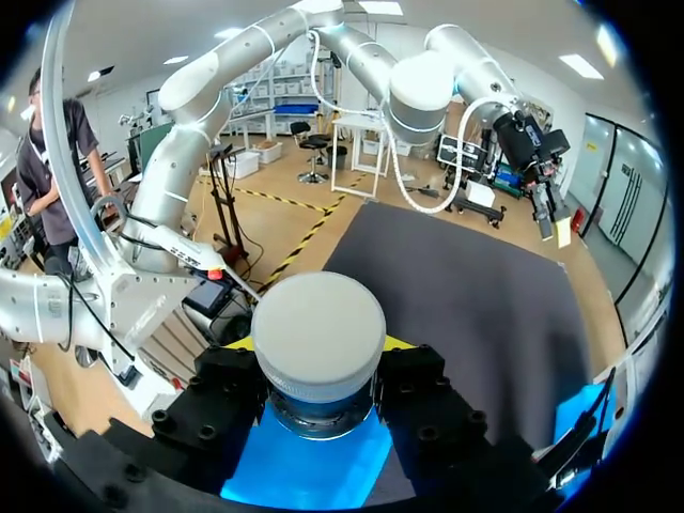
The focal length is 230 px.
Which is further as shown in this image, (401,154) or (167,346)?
(401,154)

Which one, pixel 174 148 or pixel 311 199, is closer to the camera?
pixel 174 148

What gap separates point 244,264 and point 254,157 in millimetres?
1665

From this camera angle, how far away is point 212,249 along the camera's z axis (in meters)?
0.391

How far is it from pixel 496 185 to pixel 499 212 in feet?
4.527

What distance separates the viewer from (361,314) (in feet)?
0.242

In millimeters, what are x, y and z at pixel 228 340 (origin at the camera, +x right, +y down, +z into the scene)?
(-420, 373, 818)

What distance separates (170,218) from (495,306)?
63.5 centimetres

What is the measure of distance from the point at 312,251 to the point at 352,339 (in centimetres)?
150.6

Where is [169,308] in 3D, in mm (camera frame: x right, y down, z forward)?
(-318, 115, 356)

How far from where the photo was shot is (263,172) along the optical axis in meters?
2.605

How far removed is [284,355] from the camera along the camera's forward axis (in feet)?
0.210

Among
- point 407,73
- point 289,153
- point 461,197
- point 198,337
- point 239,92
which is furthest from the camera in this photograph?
point 289,153

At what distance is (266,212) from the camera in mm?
1939

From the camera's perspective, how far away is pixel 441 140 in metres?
2.895

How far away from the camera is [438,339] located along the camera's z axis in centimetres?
28.7

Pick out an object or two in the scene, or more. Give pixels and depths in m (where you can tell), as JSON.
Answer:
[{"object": "grey cap", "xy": [319, 324], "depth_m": 0.071}, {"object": "blue bin floor", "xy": [310, 476]}]

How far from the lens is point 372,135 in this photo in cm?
302.1
